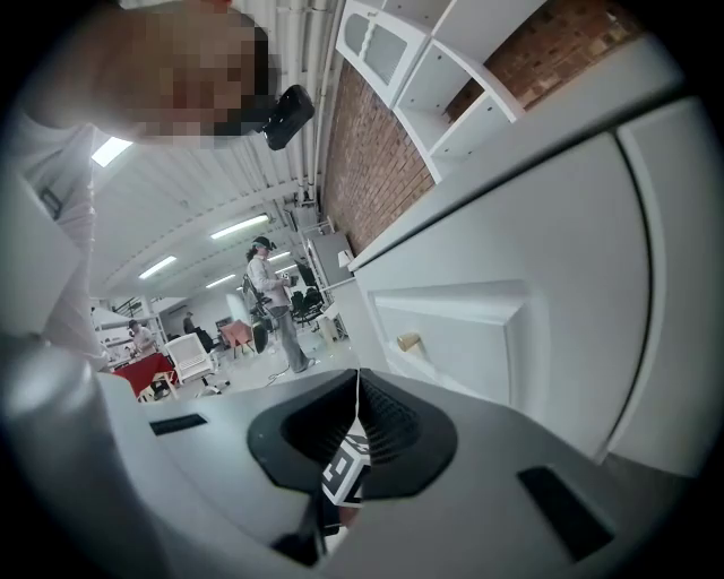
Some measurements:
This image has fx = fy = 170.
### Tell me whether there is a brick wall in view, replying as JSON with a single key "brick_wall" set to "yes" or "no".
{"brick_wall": "yes"}

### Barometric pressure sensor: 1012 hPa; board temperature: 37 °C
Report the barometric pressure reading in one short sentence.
The barometric pressure reading is 1012 hPa.

### Depth estimate for the point at (282, 196), please.
roughly 2.79m

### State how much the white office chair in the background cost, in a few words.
Can't tell from the photo.

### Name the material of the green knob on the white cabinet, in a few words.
The knob is gold-coloured, not green.

